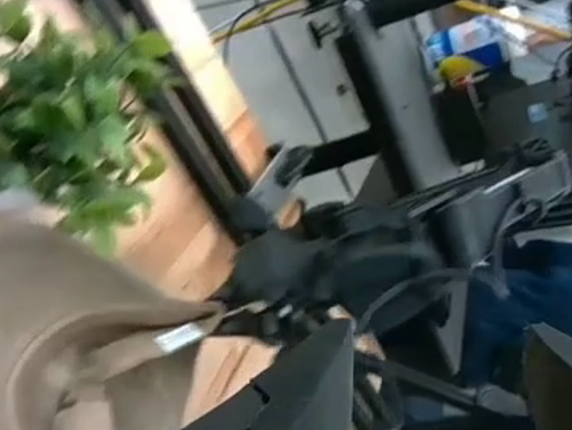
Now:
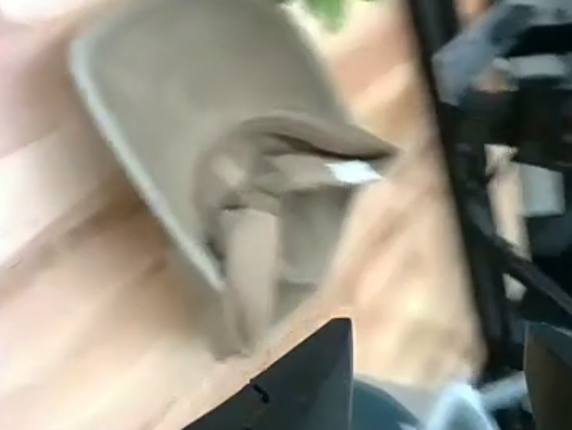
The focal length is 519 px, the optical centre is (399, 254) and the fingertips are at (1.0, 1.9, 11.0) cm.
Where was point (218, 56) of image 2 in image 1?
[20, 288]
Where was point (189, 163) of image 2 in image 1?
[9, 384]
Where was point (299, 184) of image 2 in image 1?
[122, 367]
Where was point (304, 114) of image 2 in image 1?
[115, 307]
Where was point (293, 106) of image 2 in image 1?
[103, 301]
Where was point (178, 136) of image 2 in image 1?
out of view
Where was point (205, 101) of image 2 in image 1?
[17, 325]
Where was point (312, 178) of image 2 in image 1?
[135, 357]
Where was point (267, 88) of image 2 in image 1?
[75, 295]
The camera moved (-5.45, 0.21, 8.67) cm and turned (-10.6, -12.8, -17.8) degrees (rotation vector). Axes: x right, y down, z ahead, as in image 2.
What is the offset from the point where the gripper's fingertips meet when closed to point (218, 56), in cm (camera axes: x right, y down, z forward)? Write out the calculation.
In image 1: (20, 288)
Lens distortion: small
Corrected for the turn = (20, 288) rotated by (10.6, 12.8, 17.8) degrees = (188, 105)
Parallax in y = 105 − 56 = 49 px
Pixels from centre = 105 − 254 = -149 px
Depth = (focal length × move down − pixels from centre × move ahead) / parallax = (519 × 0.21 − (-149) × 8.67) / 49 = (108.99 − (-1291.83)) / 49 = 1400.82 / 49 = 28.6 cm
Right of the camera ≈ -10.1 cm
Down from the camera ≈ -11.0 cm
From the fingertips = (right, down, depth) − fingertips = (-10.1, -11.0, 28.6) − (1.0, 1.9, 11.0) = (-11.1, -12.9, 17.6) cm
Would closing now pinch that exact spot? no
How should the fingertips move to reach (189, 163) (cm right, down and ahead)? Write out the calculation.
In image 1: (9, 384)
Lens distortion: small, but the parallax is too slight for a reliable depth
Estimated depth ≈ 30.6 cm
Right of the camera = (x − centre x) × depth / focal length = (189 − 399) × 30.6 / 519 = -12.4 cm
Down from the camera = (y − centre y) × depth / focal length = (163 − 254) × 30.6 / 519 = -5.4 cm
From the fingertips = (right, down, depth) − fingertips = (-12.4, -5.4, 30.6) − (1.0, 1.9, 11.0) = (-13.4, -7.3, 19.6) cm
Would closing now pinch that exact spot? no
